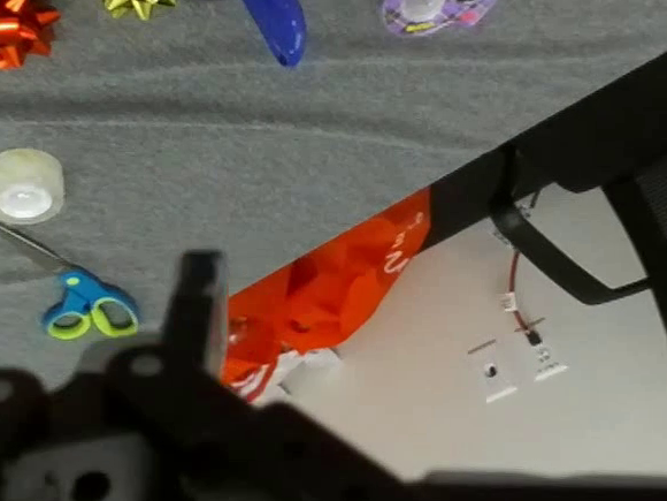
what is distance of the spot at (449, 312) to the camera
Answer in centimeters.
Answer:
187.5
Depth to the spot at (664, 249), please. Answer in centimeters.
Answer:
109.9
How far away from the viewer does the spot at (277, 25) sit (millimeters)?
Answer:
390
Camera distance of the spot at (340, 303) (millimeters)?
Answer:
1671
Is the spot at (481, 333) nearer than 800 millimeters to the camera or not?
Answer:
No.
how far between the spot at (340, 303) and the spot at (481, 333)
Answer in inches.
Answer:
13.2
